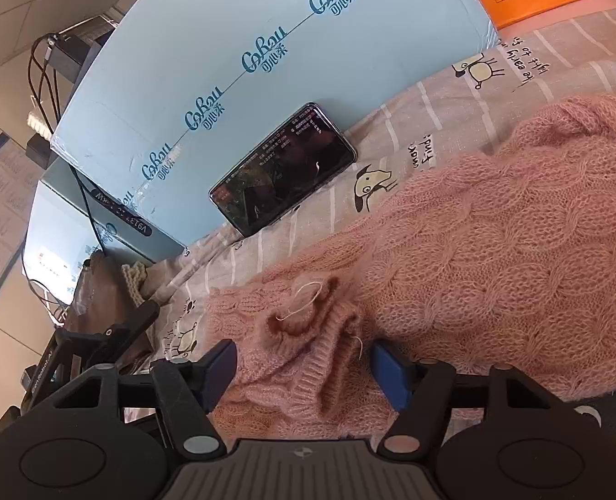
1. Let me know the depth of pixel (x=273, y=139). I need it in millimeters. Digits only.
341
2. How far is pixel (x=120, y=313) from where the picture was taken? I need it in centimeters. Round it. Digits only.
40
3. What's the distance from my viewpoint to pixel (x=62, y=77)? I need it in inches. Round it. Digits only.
14
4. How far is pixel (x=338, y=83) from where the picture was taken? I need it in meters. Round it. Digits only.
0.31
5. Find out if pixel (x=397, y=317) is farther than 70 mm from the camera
yep
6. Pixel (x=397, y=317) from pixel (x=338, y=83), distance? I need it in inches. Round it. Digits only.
10
